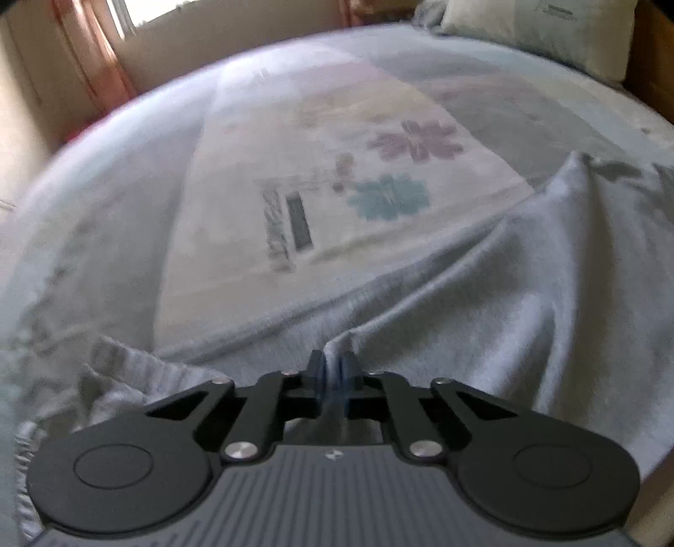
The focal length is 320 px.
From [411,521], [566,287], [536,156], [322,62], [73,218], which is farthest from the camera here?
[322,62]

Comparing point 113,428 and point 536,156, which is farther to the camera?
point 536,156

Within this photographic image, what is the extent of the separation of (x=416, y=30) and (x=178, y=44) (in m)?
1.714

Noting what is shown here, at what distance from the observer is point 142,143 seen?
0.484 metres

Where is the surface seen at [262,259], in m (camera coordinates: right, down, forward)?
(-0.054, -0.019, 0.236)

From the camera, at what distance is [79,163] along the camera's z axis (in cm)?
57.5

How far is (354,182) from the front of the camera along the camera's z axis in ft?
0.921

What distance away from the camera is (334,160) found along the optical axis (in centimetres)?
30.9

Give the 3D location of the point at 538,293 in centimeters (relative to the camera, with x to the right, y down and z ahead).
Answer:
(13.0, 0.6, 16.9)

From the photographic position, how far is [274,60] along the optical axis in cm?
71.1

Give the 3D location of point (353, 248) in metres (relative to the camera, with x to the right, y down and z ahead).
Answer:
(0.015, -0.026, 0.230)

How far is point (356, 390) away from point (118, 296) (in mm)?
248

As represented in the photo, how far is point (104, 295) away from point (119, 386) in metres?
0.131

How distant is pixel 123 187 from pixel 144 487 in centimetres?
47.0

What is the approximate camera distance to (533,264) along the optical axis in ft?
0.587

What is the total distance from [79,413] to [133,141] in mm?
591

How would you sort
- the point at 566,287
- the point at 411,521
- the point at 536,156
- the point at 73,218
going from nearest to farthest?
the point at 411,521
the point at 566,287
the point at 536,156
the point at 73,218

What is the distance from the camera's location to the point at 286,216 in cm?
26.4

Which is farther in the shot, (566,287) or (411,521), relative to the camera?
(566,287)

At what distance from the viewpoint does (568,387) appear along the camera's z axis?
130 millimetres

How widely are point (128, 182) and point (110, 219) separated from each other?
0.088 metres

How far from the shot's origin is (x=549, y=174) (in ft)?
0.821

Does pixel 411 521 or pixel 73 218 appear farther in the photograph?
pixel 73 218
